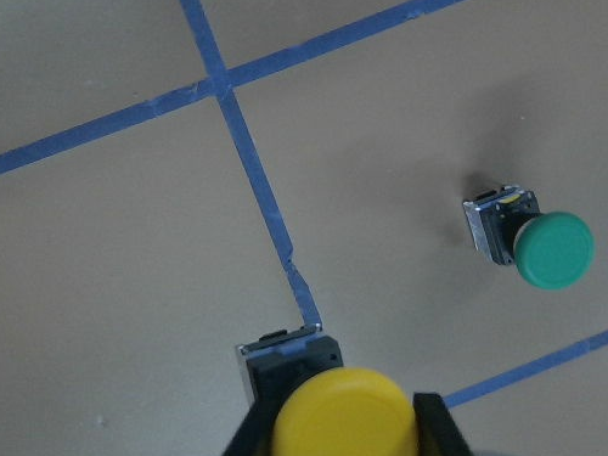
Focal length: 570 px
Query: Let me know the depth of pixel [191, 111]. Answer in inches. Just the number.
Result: 12.3
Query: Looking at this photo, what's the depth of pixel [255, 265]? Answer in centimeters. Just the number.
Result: 33.5
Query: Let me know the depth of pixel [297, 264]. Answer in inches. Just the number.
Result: 13.3
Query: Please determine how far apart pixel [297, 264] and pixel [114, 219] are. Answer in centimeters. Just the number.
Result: 10.8
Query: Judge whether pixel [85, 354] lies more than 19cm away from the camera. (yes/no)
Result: yes
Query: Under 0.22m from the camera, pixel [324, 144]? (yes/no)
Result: no
